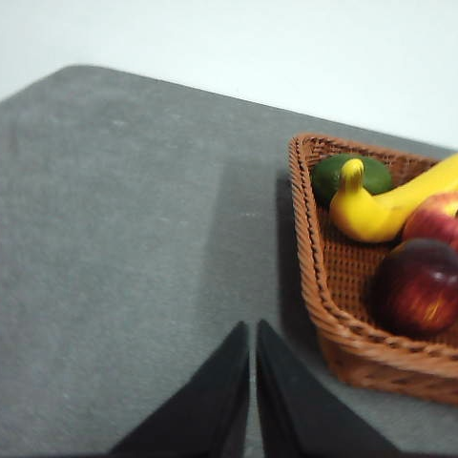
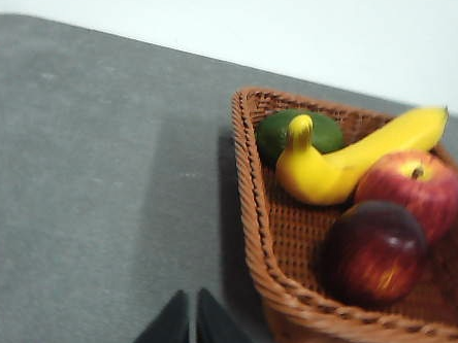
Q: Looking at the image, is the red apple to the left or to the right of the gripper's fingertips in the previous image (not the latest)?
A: right
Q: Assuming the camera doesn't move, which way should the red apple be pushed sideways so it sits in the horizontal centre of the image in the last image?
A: left
